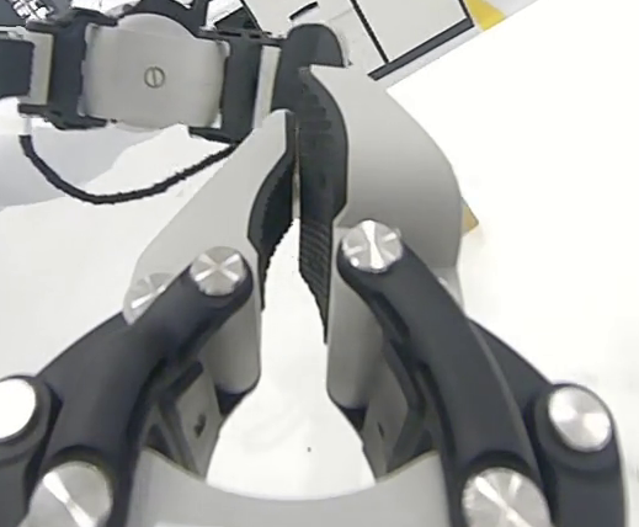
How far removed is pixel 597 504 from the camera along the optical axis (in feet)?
0.242

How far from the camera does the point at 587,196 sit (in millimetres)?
403

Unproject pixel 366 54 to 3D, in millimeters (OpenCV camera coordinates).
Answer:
(206, -791, 2154)

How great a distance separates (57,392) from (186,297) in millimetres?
19

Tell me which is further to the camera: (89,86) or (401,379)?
(89,86)

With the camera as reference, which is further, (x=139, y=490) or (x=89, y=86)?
(x=89, y=86)

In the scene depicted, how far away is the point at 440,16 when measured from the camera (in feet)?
6.890

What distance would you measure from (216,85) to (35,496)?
0.661 ft

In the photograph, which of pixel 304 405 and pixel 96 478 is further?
pixel 304 405

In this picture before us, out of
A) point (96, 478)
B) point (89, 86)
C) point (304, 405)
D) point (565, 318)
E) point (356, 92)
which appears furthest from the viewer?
point (304, 405)

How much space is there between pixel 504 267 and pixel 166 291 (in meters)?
0.357

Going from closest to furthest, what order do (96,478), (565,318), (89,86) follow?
(96,478) → (89,86) → (565,318)

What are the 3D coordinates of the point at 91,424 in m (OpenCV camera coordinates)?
(-0.025, 0.017, 0.068)

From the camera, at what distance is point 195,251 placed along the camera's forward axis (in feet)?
0.295

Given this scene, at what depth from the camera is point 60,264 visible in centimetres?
281.9

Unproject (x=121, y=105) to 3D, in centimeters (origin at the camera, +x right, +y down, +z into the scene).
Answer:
(-8.0, -6.4, 23.1)

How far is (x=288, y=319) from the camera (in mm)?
505

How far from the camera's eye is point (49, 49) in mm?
207

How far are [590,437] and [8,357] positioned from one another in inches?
106.86

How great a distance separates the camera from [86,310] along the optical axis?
7.729ft

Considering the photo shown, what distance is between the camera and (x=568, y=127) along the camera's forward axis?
0.456 metres

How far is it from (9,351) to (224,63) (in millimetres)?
2605

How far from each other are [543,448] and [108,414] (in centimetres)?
5.0
